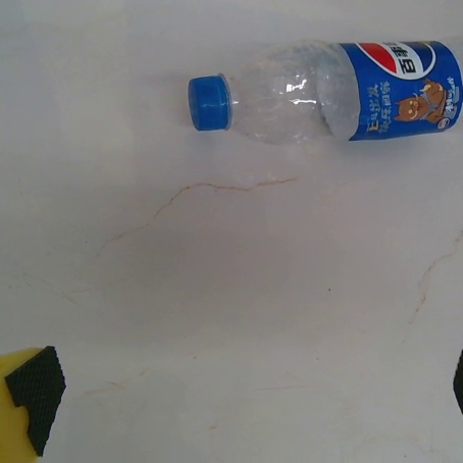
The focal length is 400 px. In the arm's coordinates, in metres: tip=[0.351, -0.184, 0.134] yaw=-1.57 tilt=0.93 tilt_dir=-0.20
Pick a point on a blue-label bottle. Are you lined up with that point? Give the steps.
Blue-label bottle: at (361, 91)
Where the gripper would land if lowered vertically: (196, 390)
Error right in the image: about 0.081 m
Error up in the image: about 0.158 m
Image right, in the arm's axes = (cos(yaw), sin(yaw)) = (cos(-1.57), sin(-1.57)) = (0.001, -1.000)
Image up, in the arm's axes = (-sin(yaw), cos(yaw)) = (1.000, 0.001)
Move = error right * image right + error up * image up = 0.081 * (0.001, -1.000) + 0.158 * (1.000, 0.001) = (0.158, -0.081) m
New position = tip + move = (0.351, -0.184) + (0.158, -0.081) = (0.509, -0.265) m
Distance to move = sqrt(0.158^2 + (-0.081)^2) = 0.178 m
Lined up (within 0.02 m)? 0.178 >= 0.02, so no
